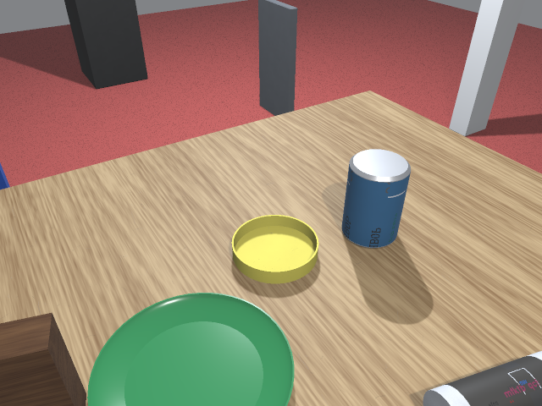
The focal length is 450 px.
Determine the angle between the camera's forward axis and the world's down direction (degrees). 54 deg
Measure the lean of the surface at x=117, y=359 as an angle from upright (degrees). 68 deg
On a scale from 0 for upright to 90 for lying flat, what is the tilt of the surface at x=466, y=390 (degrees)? 72 deg
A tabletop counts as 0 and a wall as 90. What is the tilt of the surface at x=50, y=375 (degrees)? 90 deg
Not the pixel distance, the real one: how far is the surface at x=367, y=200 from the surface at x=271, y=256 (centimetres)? 13.8 cm
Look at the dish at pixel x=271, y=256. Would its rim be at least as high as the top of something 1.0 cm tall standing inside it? yes
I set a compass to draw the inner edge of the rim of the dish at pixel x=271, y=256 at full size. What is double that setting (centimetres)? 10.5 cm
